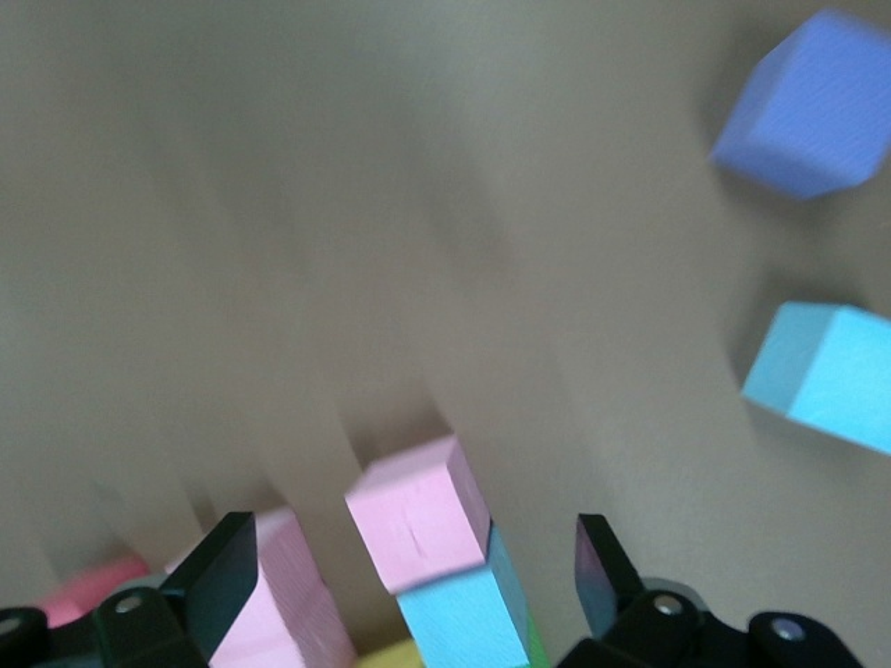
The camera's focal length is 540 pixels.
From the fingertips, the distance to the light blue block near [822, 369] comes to nine inches.
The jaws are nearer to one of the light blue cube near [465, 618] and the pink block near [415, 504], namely the pink block.
